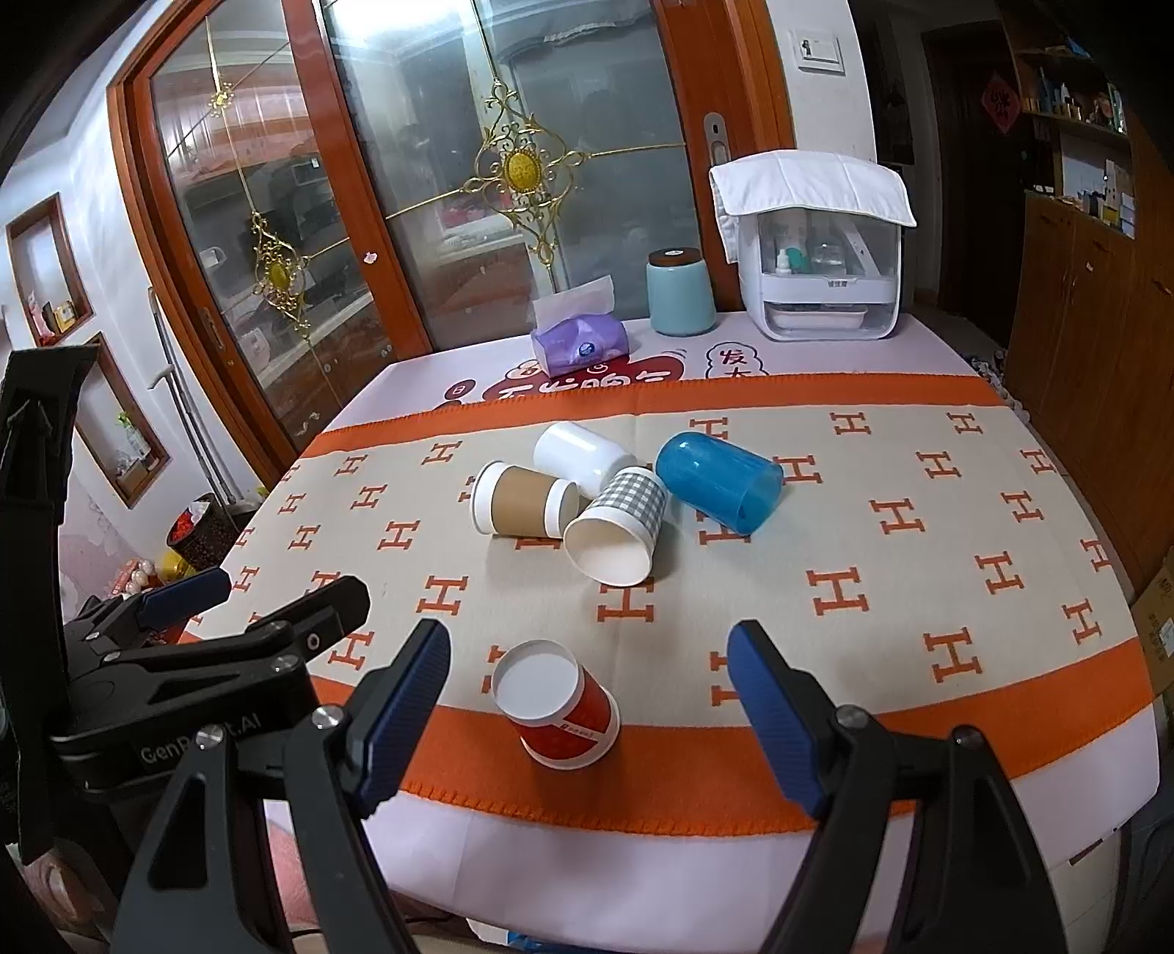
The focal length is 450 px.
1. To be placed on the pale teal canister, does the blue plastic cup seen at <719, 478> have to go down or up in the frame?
up
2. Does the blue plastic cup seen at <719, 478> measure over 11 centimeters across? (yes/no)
no
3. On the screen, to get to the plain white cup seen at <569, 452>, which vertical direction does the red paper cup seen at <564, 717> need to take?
up
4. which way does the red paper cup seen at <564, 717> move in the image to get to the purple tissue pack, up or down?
up
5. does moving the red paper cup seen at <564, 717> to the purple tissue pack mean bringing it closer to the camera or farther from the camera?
farther
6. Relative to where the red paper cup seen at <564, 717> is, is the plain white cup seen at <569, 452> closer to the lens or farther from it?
farther
